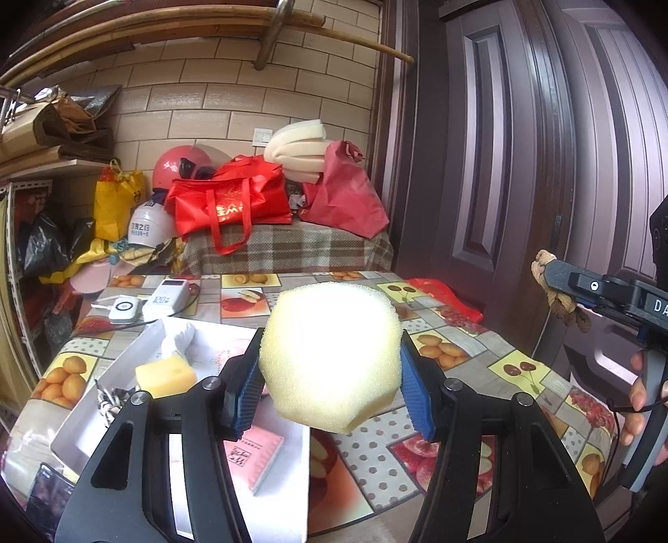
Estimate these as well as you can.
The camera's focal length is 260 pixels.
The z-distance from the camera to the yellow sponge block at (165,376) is 7.6 inches.
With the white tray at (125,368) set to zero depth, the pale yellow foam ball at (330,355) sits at -5.7 inches.
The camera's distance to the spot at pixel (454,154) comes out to 34.0 inches.
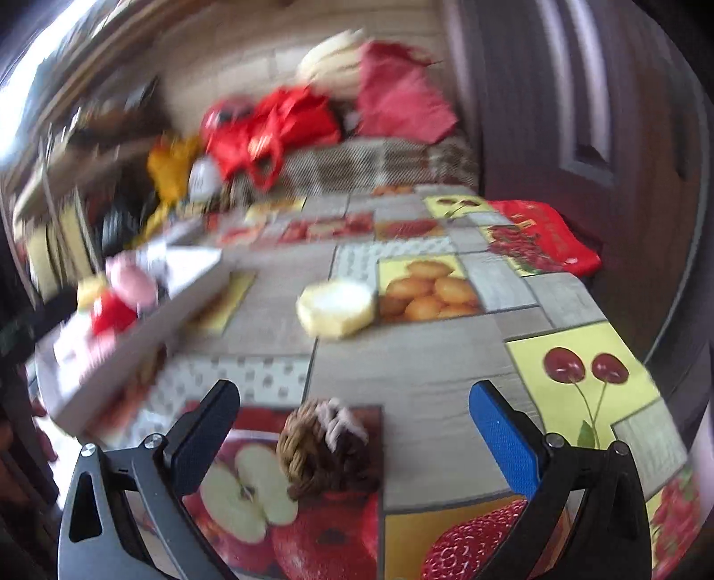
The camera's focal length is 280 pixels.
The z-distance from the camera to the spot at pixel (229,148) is 26.1 inches.
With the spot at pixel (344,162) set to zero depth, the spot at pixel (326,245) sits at -11.3 inches.
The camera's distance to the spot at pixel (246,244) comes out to 18.3 inches.
